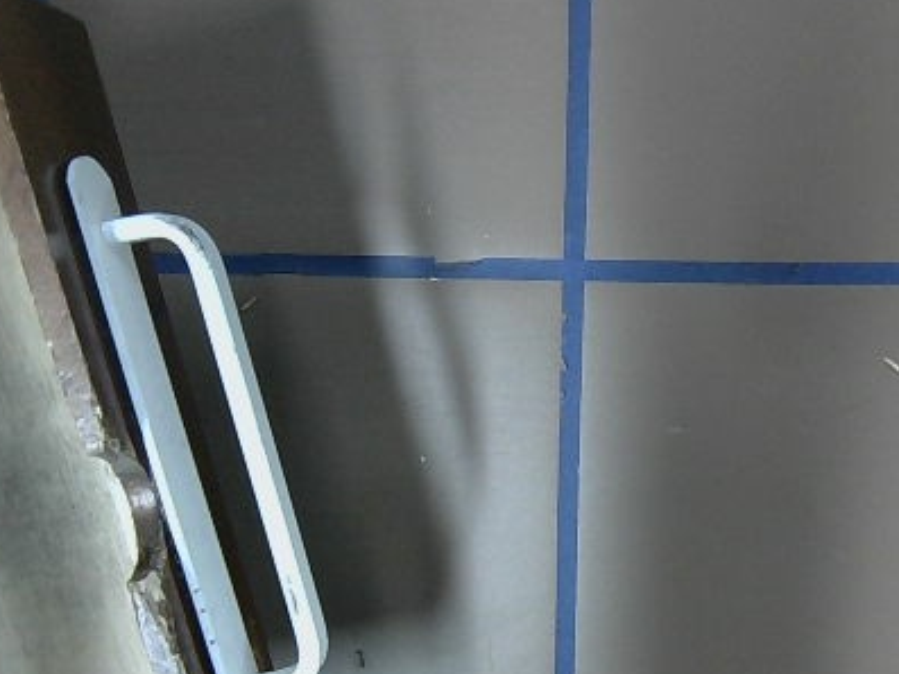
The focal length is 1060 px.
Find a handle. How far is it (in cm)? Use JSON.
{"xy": [109, 234], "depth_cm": 32.6}
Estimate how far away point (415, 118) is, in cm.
46.8
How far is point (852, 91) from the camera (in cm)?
45.8
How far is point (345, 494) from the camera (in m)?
0.51
